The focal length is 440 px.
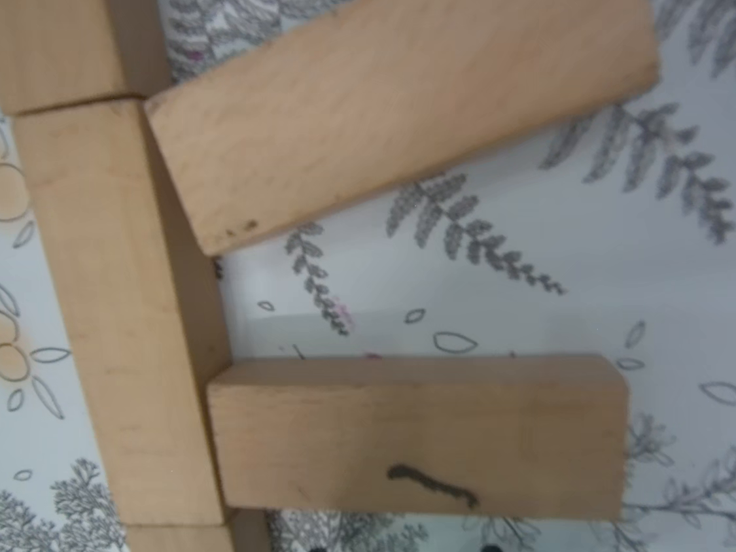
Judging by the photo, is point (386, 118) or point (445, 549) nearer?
point (386, 118)

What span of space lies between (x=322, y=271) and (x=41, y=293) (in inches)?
2.62

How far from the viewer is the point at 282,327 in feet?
0.31

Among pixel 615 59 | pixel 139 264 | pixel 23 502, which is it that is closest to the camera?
pixel 615 59

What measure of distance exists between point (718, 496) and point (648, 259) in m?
0.05

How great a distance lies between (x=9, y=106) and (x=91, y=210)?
0.80 inches

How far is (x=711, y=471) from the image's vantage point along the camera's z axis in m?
0.08

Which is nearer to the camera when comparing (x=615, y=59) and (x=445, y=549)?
(x=615, y=59)

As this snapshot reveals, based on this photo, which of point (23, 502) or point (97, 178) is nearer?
point (97, 178)

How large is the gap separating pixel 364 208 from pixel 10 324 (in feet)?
0.29

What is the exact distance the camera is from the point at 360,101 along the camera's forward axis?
71mm

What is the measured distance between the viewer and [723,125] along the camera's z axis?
7.3 cm

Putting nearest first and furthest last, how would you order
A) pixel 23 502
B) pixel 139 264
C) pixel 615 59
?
pixel 615 59 → pixel 139 264 → pixel 23 502

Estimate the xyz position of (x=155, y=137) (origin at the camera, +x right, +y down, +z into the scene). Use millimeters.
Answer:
(-36, -22, 81)

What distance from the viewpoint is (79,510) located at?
113 mm

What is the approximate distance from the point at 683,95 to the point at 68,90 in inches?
4.05

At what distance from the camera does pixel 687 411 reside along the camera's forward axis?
0.261ft

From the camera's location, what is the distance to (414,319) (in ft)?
0.29

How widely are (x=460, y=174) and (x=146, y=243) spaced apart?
0.189 ft

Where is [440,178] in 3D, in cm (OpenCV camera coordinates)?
(1.4, -1.7, 8.3)

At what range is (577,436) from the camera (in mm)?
72

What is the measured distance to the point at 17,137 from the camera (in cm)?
8.4

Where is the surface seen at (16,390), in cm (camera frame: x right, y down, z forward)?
(-8.5, 2.6, 11.1)
